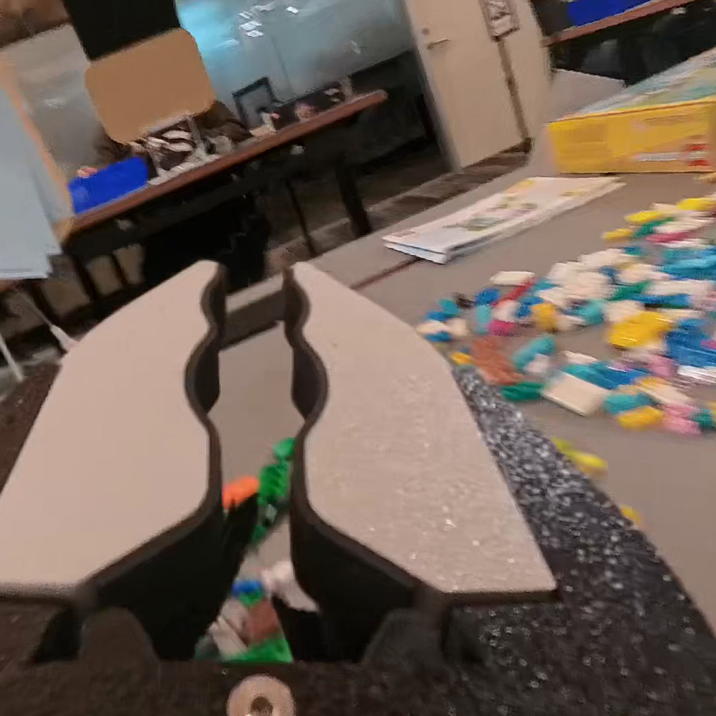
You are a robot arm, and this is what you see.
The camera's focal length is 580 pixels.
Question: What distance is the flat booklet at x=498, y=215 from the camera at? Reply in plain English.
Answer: 61.5 cm or so.

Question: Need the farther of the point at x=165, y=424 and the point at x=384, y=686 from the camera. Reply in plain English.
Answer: Farther: the point at x=165, y=424

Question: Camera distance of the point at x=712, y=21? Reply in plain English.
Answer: Looks like 228.8 cm.

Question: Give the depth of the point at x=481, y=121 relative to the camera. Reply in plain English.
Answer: Maybe 436.5 cm.

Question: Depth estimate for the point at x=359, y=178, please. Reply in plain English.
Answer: Maybe 426.7 cm.

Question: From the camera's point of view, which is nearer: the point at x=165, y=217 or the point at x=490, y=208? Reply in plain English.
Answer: The point at x=490, y=208, it seems.

